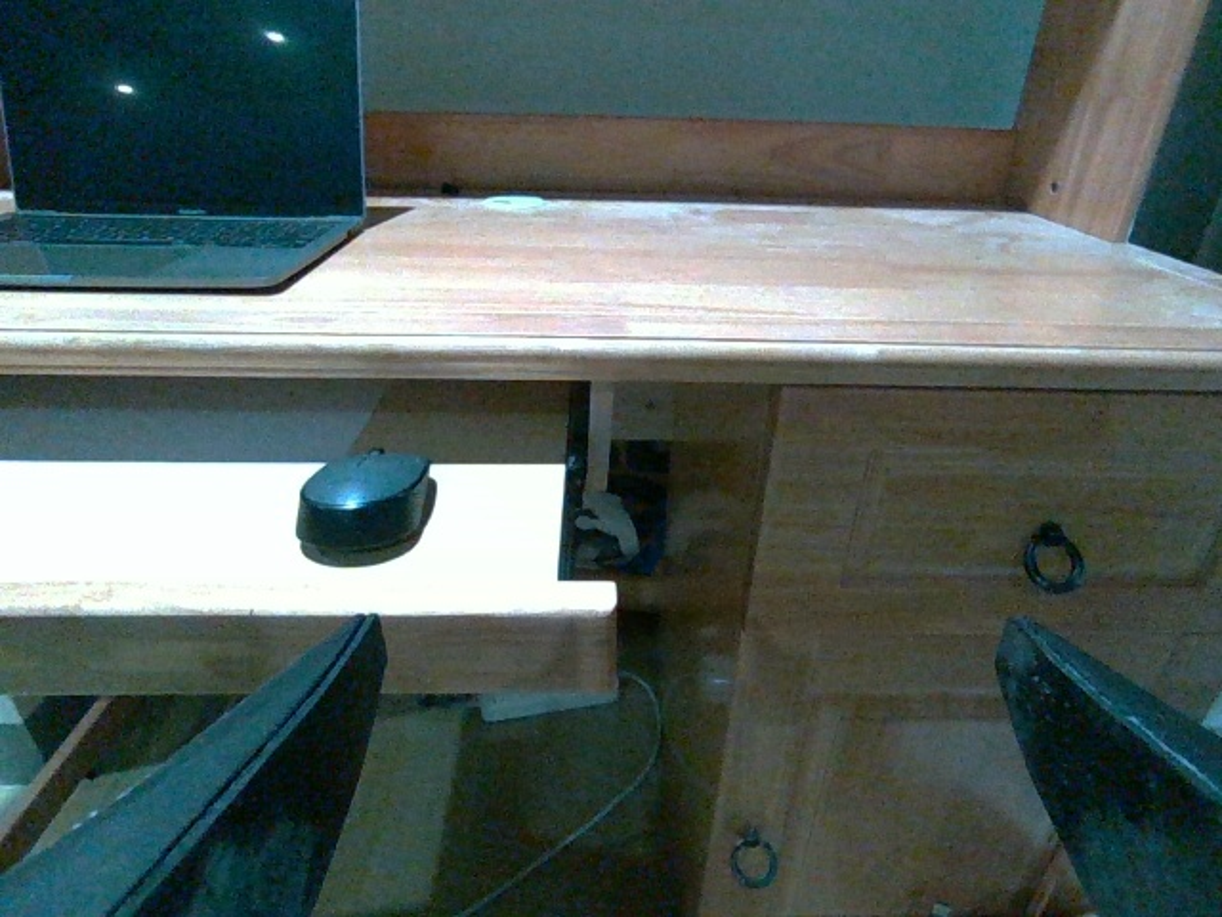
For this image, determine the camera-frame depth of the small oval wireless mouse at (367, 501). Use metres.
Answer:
0.36 m
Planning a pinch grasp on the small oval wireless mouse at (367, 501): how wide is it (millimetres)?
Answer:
60 mm
